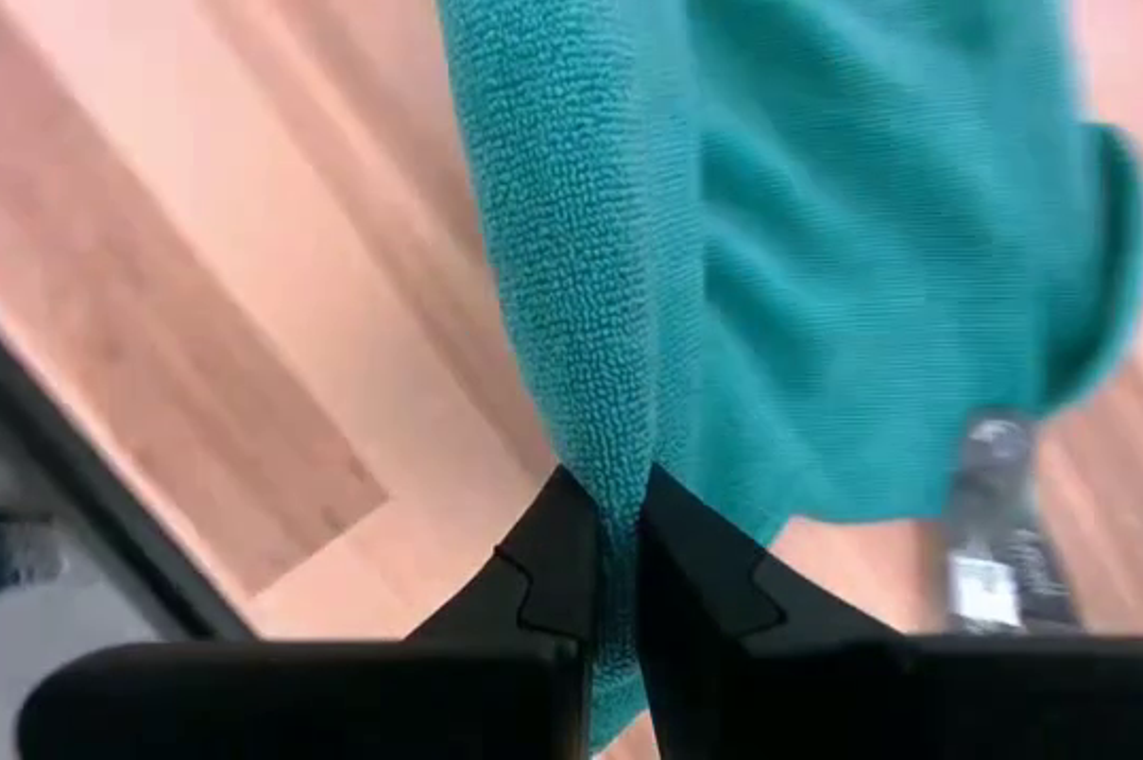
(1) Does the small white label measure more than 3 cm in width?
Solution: Nope.
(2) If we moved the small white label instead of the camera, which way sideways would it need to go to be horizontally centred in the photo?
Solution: Left.
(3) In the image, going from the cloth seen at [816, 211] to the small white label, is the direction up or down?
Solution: Down.
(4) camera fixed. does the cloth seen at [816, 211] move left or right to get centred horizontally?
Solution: Left.
